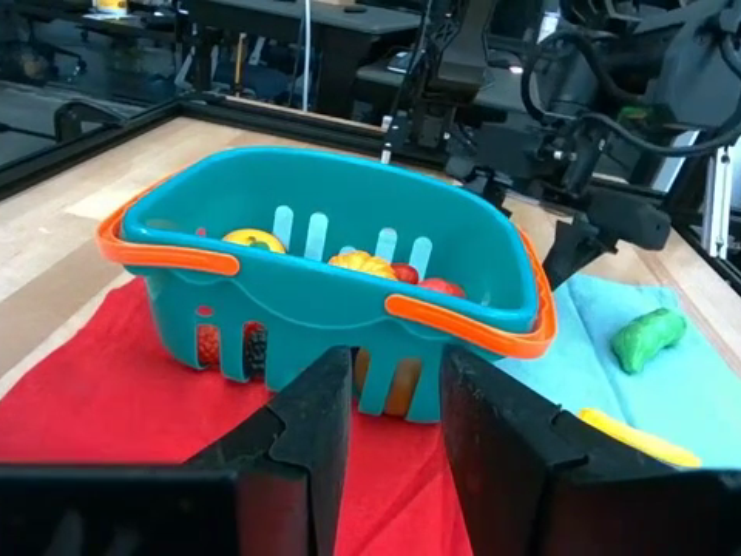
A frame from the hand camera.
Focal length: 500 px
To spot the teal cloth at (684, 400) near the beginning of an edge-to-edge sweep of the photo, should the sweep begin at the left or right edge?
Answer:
right
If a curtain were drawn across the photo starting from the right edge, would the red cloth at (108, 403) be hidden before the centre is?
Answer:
no
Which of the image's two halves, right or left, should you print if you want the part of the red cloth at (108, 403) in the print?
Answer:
left
